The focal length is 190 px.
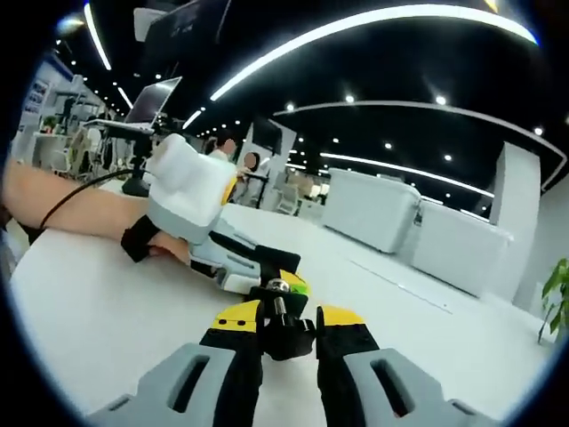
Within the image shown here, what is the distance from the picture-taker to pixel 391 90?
221.0 centimetres

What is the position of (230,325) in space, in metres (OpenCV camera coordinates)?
(-0.030, 0.053, 0.075)

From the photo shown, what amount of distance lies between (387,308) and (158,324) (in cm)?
28.4

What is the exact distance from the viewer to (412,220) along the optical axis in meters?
0.707

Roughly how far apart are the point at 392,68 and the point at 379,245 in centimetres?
261.8

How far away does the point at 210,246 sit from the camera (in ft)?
0.490

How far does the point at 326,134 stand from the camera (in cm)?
478.3

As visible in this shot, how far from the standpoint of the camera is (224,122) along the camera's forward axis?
4.700 meters

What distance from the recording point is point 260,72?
9.379ft

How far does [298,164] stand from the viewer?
522.1cm

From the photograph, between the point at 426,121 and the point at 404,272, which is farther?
the point at 426,121

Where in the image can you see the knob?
(278, 286)

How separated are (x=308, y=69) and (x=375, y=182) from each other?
296.8 centimetres

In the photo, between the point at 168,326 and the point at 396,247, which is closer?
the point at 168,326

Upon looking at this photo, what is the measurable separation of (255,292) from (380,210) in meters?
0.662

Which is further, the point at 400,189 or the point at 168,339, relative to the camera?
the point at 400,189

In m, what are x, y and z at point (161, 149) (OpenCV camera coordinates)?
(-0.098, -0.048, 0.108)

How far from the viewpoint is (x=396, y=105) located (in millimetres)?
2383
